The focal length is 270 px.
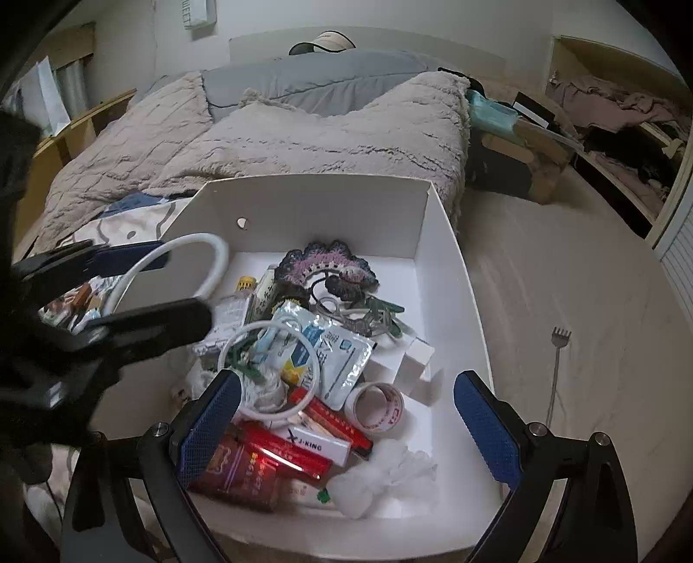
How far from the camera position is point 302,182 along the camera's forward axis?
239 millimetres

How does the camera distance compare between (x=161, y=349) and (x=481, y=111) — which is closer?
(x=161, y=349)

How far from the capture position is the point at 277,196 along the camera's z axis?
0.252 meters

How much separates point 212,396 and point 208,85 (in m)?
0.919

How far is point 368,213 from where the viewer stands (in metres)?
0.260

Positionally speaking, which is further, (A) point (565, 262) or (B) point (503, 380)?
(A) point (565, 262)

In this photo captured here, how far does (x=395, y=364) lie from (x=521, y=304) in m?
0.175

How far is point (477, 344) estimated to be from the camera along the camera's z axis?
0.425 feet

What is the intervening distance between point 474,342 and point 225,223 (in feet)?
0.910

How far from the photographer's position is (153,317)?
0.073m

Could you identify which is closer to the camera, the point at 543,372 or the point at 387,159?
the point at 543,372

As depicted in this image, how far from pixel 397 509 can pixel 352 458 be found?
0.181ft

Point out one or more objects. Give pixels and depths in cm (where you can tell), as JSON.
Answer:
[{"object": "back scratcher", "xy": [559, 347], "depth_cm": 22.6}, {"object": "mask packet", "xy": [342, 351], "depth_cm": 19.7}, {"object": "smaller white ring", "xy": [316, 368]}, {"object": "tape roll", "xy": [379, 407], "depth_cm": 18.6}]

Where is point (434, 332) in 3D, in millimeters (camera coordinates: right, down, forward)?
(71, 29, 209)

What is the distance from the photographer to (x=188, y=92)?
515 mm

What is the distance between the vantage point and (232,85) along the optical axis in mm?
560

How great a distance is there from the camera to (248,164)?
365mm

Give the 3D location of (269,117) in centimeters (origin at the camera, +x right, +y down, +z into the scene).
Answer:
(-18.6, -42.9, 51.6)
